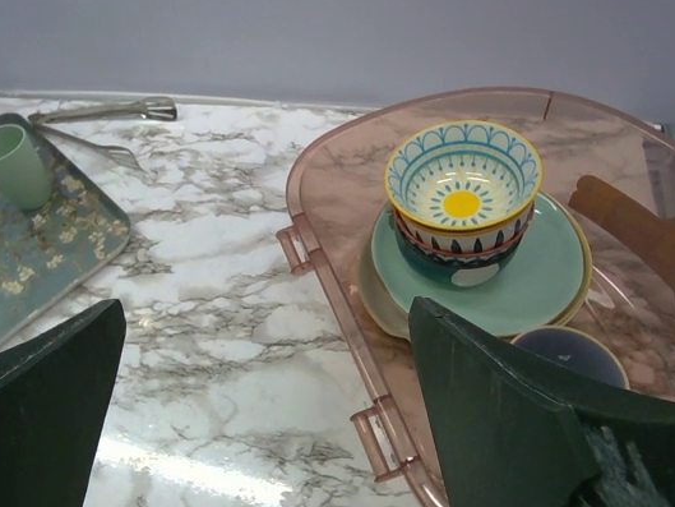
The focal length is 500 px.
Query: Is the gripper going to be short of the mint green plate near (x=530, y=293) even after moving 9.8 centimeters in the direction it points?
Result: Yes.
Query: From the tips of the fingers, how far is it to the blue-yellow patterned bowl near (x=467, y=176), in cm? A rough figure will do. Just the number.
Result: 36
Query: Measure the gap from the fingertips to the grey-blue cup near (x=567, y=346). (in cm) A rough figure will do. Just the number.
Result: 34
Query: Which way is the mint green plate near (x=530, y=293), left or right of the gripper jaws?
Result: right
